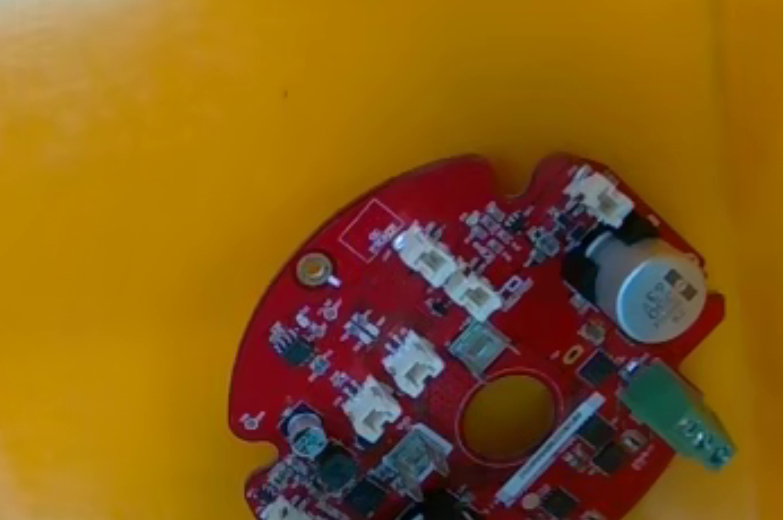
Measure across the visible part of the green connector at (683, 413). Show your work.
Physical size ≈ 1.0 cm
Edge pixels: (662, 437), (699, 397)
Size in pixels = √((699 - 662)² + (437 - 397)²) = 54 px
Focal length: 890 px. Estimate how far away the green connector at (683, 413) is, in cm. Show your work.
Depth = focal length × physical size / size in pixels = 890 × 1.0 / 54 = 16.5 cm
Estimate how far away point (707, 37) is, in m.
0.159
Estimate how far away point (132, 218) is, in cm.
16.3
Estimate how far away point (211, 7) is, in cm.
15.6
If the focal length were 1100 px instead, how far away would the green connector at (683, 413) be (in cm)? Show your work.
Depth = focal length × physical size / size in pixels = 1100 × 1.0 / 54 = 20.4 cm
